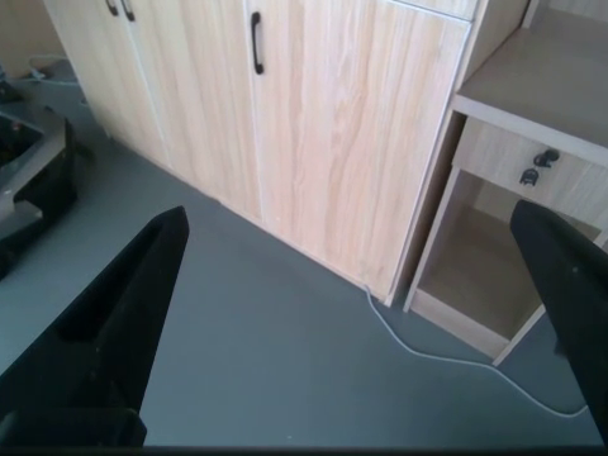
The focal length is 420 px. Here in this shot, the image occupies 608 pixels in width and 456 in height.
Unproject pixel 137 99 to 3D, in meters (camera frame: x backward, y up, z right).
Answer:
(-1.143, 0.351, -0.456)

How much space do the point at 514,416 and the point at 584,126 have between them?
655mm

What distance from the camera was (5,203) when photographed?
1022 mm

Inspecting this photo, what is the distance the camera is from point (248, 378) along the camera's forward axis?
3.125ft

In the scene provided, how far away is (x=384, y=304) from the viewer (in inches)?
42.16

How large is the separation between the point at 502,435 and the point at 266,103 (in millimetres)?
868

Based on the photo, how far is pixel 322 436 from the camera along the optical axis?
87.8 centimetres

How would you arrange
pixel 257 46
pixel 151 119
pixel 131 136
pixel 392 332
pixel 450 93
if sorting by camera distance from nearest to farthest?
pixel 450 93
pixel 257 46
pixel 392 332
pixel 151 119
pixel 131 136

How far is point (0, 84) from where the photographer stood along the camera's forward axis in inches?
60.48

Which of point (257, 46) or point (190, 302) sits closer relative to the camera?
point (257, 46)

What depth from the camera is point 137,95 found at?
1.134 metres

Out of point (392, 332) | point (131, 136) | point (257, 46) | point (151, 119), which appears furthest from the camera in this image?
point (131, 136)

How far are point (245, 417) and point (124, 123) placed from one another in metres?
0.919

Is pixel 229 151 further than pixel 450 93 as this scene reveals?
Yes

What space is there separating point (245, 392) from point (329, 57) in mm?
720

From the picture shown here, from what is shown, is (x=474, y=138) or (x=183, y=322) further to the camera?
(x=183, y=322)

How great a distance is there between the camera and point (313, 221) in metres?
1.003

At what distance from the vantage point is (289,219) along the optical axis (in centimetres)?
106.0

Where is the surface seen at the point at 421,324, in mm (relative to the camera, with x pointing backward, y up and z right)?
(-1039, -246, 295)

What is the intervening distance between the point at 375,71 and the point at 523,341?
0.760 metres

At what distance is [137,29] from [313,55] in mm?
490

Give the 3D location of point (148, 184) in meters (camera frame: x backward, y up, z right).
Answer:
(-1.297, 0.134, -0.483)

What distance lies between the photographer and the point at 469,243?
107.2 cm
